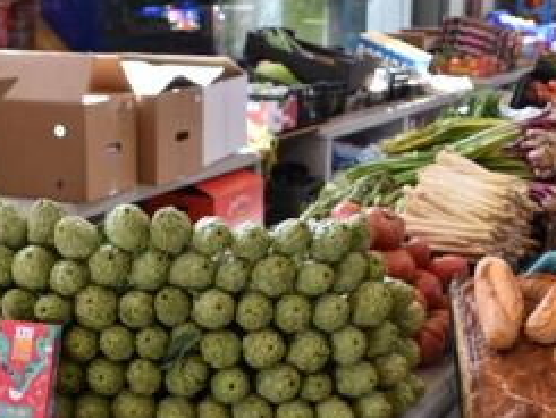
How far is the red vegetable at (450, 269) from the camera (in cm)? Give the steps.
Opposite edges: (430, 268), (470, 268)
True size ≈ 11.0 cm
Apparent size = 470 - 430 = 40 px
Focal length ≈ 1050 px
Distance from the camera = focal length × true size / apparent size = 1050 × 11.0 / 40 = 288.8 cm
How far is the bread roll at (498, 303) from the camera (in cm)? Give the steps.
Opposite edges: (496, 256), (501, 350)
True size ≈ 20.1 cm
Apparent size = √((501 - 496)² + (350 - 256)²) = 94 px
Distance from the camera = focal length × true size / apparent size = 1050 × 20.1 / 94 = 224.5 cm
